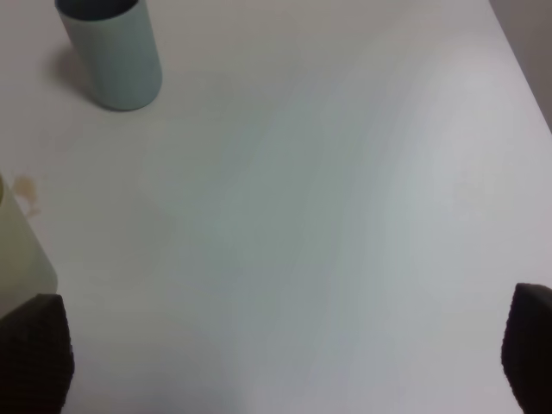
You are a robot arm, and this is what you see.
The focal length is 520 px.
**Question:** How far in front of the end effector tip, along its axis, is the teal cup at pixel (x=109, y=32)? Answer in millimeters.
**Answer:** Estimated 312 millimeters.

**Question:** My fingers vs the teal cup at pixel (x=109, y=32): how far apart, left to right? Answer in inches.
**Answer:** I'd say 4.9 inches left.

